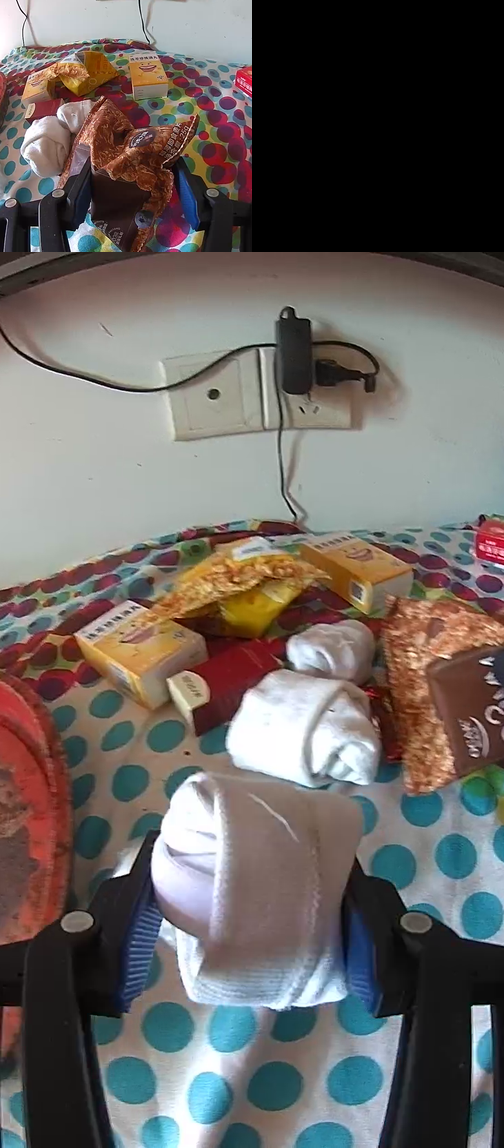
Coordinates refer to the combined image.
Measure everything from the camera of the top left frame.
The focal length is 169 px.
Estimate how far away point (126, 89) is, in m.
0.271
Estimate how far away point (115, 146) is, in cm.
11.8
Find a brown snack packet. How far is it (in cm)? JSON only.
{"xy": [136, 159], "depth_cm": 10.0}
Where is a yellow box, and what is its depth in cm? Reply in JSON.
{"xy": [148, 78], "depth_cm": 23.7}
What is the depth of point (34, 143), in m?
0.159
